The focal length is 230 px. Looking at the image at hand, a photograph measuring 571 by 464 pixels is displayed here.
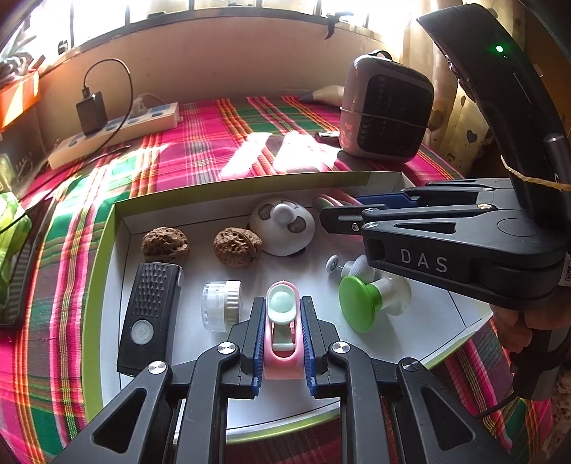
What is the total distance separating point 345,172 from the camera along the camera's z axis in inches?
6.78

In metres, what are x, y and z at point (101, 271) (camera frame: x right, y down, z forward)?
(-0.107, 0.021, 0.100)

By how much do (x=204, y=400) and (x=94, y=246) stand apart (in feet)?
0.553

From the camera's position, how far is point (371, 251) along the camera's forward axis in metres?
0.089

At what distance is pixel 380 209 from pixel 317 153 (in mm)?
164

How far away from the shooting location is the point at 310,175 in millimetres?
166

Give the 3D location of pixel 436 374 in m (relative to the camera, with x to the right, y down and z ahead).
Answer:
(0.101, 0.092, 0.104)

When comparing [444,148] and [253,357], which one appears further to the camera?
[444,148]

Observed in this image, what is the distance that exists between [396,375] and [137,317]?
118 millimetres

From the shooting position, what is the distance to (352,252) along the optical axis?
0.533 ft

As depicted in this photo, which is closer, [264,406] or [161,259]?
[264,406]

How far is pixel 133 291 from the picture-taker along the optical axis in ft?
0.330

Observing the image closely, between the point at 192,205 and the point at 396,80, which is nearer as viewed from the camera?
the point at 192,205

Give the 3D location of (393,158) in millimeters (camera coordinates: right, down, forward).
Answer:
(138, -96, 260)

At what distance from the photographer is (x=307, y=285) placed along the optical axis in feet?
0.463

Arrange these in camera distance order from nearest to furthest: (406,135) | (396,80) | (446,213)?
(446,213)
(396,80)
(406,135)

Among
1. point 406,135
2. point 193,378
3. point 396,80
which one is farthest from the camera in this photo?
point 406,135

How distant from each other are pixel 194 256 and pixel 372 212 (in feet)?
0.378

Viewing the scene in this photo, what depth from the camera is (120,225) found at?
0.134 metres

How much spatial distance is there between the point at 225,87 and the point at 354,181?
40.1cm

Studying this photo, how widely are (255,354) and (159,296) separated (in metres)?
0.061

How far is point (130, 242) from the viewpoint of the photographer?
0.147 metres

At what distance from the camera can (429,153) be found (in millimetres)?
347
